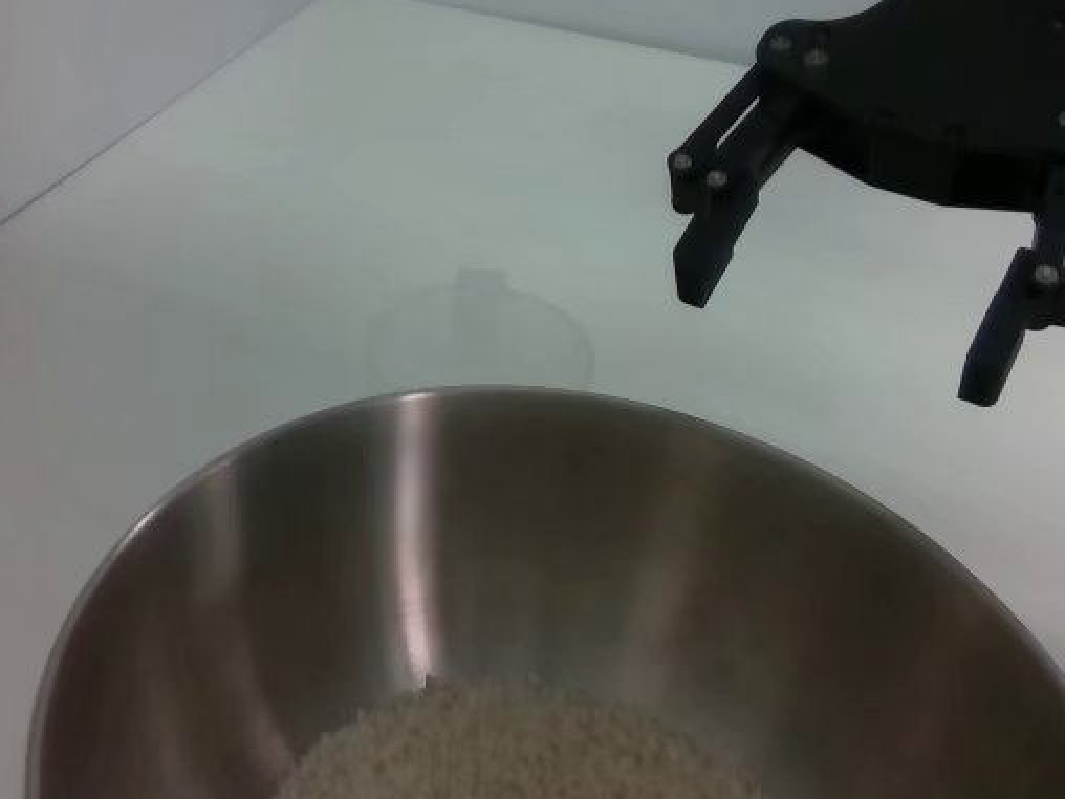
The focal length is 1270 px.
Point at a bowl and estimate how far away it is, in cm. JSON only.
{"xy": [562, 508], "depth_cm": 36.5}
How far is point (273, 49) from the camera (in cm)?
75.9
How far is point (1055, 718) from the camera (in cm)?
28.5
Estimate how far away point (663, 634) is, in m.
0.362
